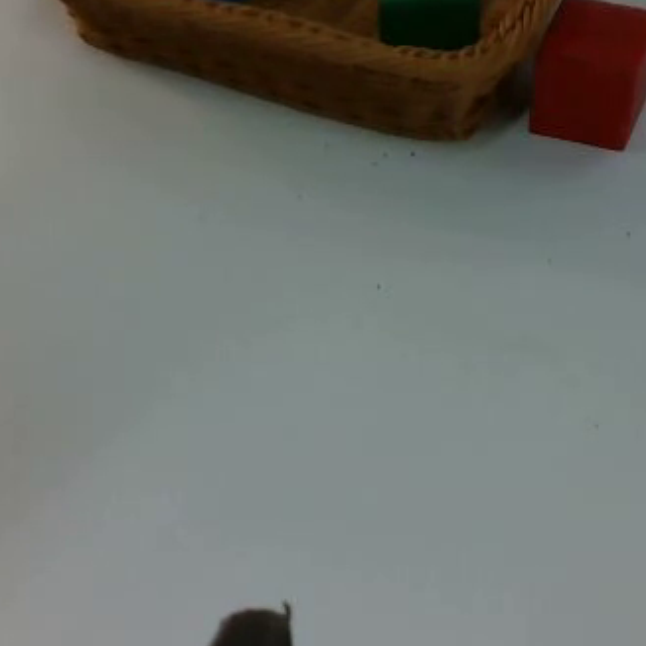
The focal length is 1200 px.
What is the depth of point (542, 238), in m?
0.556
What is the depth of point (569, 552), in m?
0.447
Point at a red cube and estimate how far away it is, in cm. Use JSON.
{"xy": [593, 68], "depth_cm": 56.2}
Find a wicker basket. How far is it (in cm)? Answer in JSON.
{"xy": [299, 48], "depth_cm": 56.2}
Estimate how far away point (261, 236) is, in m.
0.566
